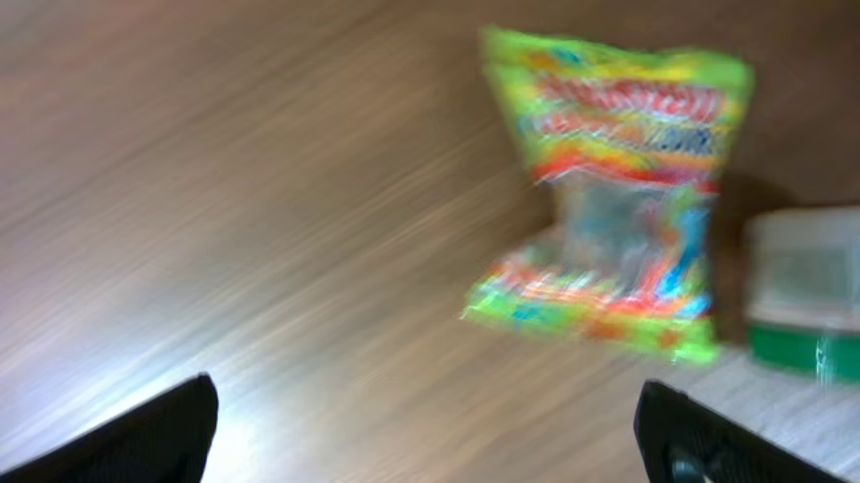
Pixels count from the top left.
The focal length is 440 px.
gripper translation to the packet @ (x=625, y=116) ... Right: 11 centimetres, then up: 3 centimetres, then forward: 18 centimetres
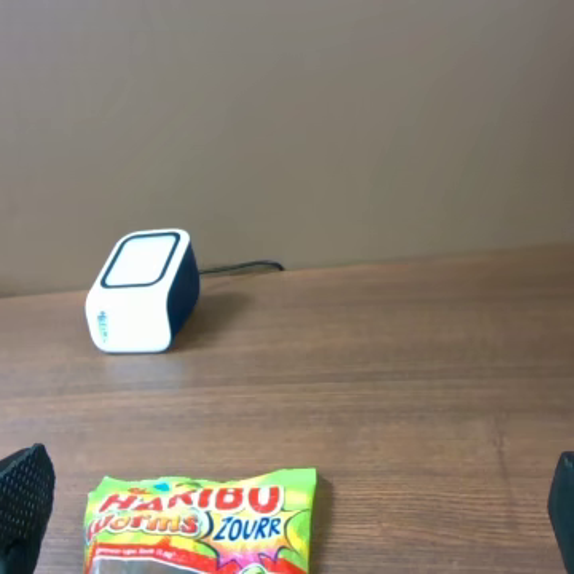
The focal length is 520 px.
gripper translation to the packet ... Left: 7 centimetres, then down: 16 centimetres, then forward: 13 centimetres
